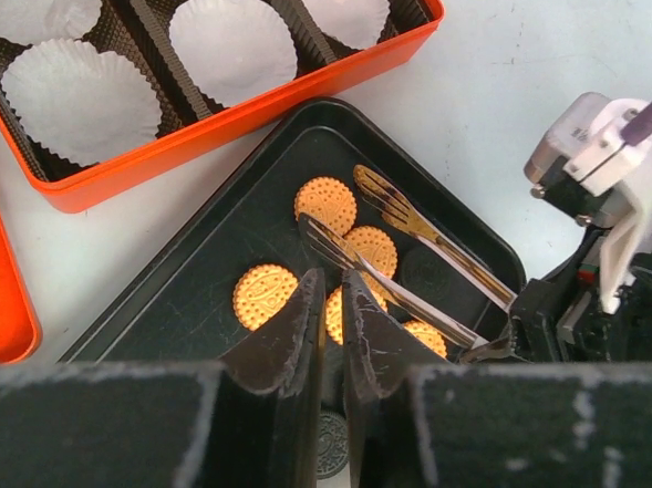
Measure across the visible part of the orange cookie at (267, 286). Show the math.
Physical size ≈ 4.6 cm
Endpoints: (238, 316), (285, 269)
Size in pixels = √((285 − 238)² + (316 − 269)²) = 66 px
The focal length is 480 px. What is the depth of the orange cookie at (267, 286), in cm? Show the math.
Distance from the camera = focal length × physical size ÷ size in pixels = 480 × 4.6 ÷ 66 = 33.5 cm
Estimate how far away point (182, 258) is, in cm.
32.7
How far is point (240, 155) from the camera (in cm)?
35.9
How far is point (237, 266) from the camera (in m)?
0.340
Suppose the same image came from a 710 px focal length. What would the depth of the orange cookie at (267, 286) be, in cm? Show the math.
Distance from the camera = focal length × physical size ÷ size in pixels = 710 × 4.6 ÷ 66 = 49.5 cm
